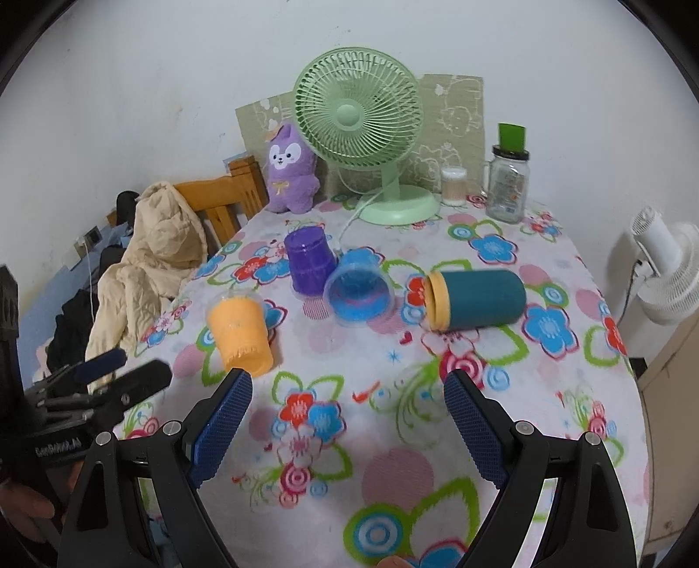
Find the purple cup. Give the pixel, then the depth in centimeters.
(309, 261), 33 cm
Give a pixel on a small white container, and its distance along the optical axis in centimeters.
(453, 187), 48 cm
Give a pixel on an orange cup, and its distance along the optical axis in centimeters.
(239, 334), 26 cm
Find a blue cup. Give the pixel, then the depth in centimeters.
(359, 291), 35 cm
